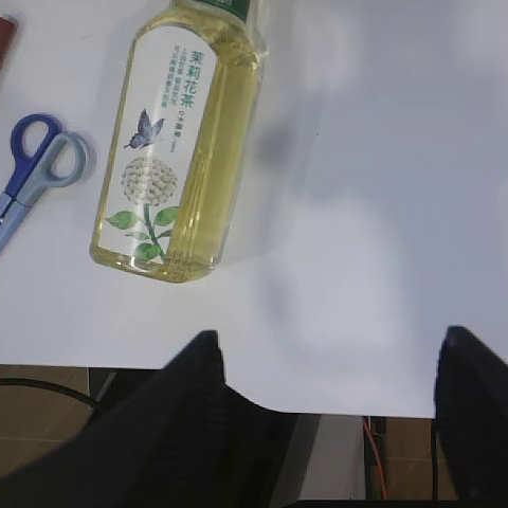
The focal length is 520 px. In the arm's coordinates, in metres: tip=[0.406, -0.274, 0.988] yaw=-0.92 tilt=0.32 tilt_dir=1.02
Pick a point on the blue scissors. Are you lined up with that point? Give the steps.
Blue scissors: at (33, 174)
Going straight down, the gripper lands at: (359, 234)
Gap right in the picture ~ -0.204 m
Gap up in the picture ~ 0.038 m
Picture right, in the arm's axes = (cos(yaw), sin(yaw)) = (cos(-0.92), sin(-0.92)) = (0.606, -0.796)
Picture up, in the arm's axes = (-sin(yaw), cos(yaw)) = (0.796, 0.606)
Move = gap right * picture right + gap up * picture up = -0.204 * (0.606, -0.796) + 0.038 * (0.796, 0.606) = (-0.093, 0.185) m
Goal = tip + move = (0.406, -0.274) + (-0.093, 0.185) = (0.313, -0.089) m
Distance to move = sqrt((-0.093)**2 + 0.185**2) = 0.207 m
Lined up (within 0.02 m)? 0.207 >= 0.02, so no
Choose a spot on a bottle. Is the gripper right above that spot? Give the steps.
Bottle: at (182, 137)
Going straight down, the gripper lands at: (359, 234)
Gap right in the picture ~ -0.088 m
Gap up in the picture ~ 0.057 m
Picture right, in the arm's axes = (cos(yaw), sin(yaw)) = (cos(-0.92), sin(-0.92)) = (0.606, -0.796)
Picture up, in the arm's axes = (-sin(yaw), cos(yaw)) = (0.796, 0.606)
Move = gap right * picture right + gap up * picture up = -0.088 * (0.606, -0.796) + 0.057 * (0.796, 0.606) = (-0.008, 0.105) m
Goal = tip + move = (0.406, -0.274) + (-0.008, 0.105) = (0.398, -0.169) m
Distance to move = sqrt((-0.008)**2 + 0.105**2) = 0.105 m
Lined up (within 0.02 m)? 0.105 >= 0.02, so no
